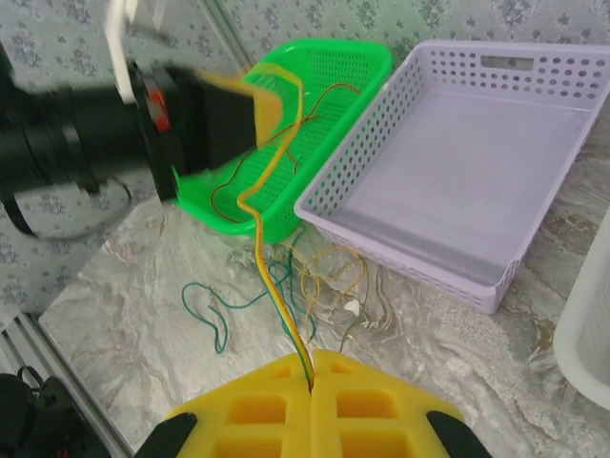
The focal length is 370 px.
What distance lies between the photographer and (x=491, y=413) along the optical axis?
34.3cm

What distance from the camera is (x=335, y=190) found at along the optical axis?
51.1cm

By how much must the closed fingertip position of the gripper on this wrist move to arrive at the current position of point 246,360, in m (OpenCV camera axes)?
(-0.077, 0.130, 0.377)

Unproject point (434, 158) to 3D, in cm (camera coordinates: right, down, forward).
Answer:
(18.1, -10.0, 52.5)

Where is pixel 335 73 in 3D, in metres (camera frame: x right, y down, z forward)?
(0.050, -0.273, 0.652)

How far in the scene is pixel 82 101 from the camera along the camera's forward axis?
20.3 centimetres

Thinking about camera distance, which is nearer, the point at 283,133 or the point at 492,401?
the point at 492,401

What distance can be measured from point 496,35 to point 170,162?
21.07 inches

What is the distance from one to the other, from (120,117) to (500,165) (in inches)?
17.62

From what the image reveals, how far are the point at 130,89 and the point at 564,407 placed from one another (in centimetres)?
41.8

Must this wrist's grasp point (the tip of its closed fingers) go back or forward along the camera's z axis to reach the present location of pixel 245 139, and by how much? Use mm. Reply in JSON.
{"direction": "forward", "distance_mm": 154}

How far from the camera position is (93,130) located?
0.664ft

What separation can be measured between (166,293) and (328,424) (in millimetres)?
579

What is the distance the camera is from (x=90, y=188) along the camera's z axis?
0.223 meters

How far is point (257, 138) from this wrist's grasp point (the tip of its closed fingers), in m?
0.190

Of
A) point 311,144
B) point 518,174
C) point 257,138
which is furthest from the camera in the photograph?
point 311,144

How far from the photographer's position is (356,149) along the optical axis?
0.519 metres

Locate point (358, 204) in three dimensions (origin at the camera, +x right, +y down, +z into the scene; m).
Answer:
(0.075, -0.035, 0.533)

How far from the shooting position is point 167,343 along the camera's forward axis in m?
0.533

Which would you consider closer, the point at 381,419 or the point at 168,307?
the point at 381,419

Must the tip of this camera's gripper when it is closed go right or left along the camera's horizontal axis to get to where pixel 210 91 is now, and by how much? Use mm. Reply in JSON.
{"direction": "left", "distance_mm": 59}

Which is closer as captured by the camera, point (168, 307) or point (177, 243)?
point (168, 307)

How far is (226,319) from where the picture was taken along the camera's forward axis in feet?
1.696

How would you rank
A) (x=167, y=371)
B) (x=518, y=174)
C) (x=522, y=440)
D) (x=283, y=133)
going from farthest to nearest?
(x=283, y=133), (x=167, y=371), (x=518, y=174), (x=522, y=440)

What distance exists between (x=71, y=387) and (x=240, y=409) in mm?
621

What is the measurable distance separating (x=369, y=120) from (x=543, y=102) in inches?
9.26

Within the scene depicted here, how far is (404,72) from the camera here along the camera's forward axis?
54.2cm
